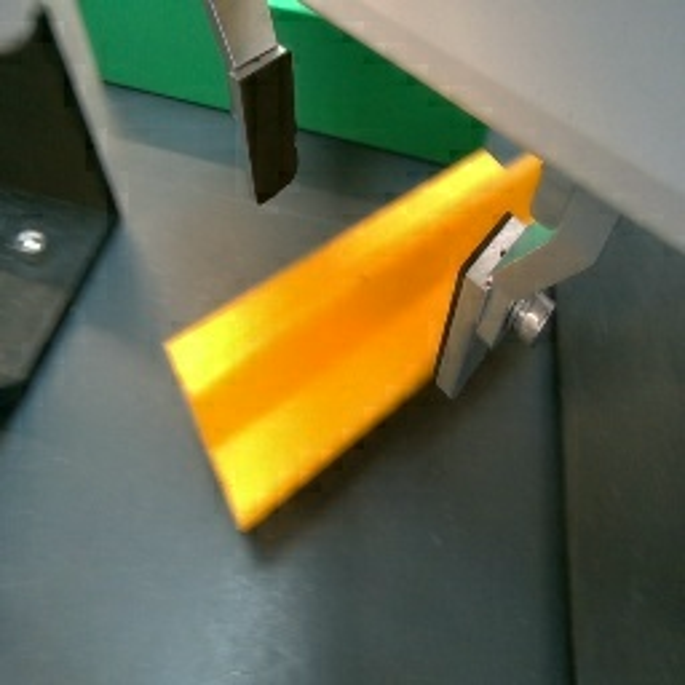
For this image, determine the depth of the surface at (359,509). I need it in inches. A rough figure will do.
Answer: 6 in.
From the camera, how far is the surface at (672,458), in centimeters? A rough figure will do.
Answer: 13 cm.
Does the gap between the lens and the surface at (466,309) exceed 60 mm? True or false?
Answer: True.
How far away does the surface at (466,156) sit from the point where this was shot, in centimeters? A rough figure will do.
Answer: 23 cm.
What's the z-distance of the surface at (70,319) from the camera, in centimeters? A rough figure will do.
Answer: 18 cm.
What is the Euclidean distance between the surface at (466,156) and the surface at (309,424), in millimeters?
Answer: 160 mm.
